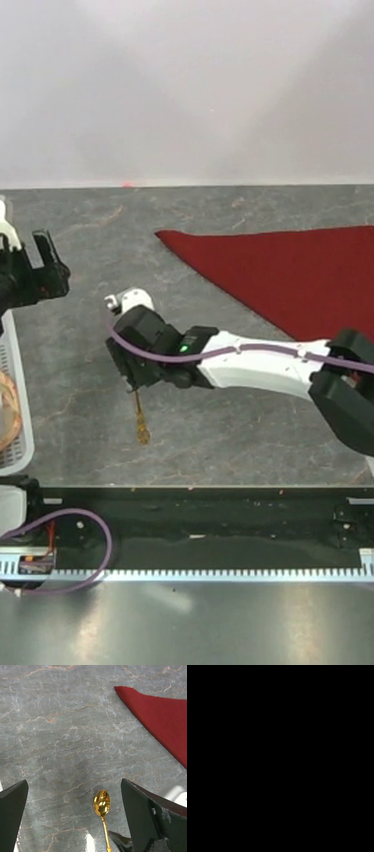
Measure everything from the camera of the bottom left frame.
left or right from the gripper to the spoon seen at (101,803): Right
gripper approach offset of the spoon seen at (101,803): 8.5 centimetres
